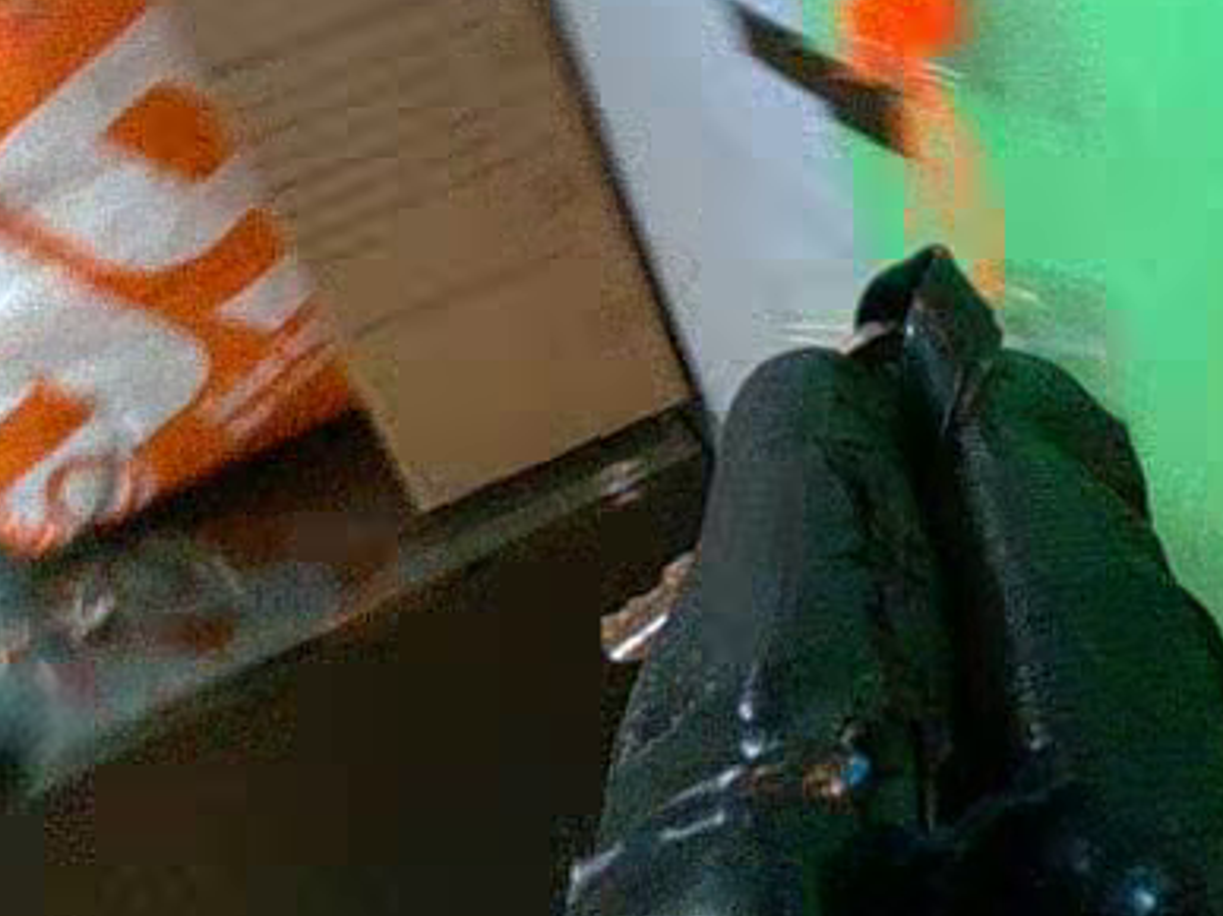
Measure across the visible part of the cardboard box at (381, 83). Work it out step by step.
Real span: about 15.4 cm
Edge pixels: (241, 134), (554, 22)
Span in pixels = sqrt((554 - 241)^2 + (134 - 22)^2) = 332 px
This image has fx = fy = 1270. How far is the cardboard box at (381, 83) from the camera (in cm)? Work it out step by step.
Distance = focal length * real span / span in pixels = 1270 * 15.4 / 332 = 58.9 cm
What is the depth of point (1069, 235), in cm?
21.1
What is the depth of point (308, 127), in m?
0.594
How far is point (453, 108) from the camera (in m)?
0.608
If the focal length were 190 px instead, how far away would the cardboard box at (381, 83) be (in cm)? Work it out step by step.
Distance = focal length * real span / span in pixels = 190 * 15.4 / 332 = 8.8 cm
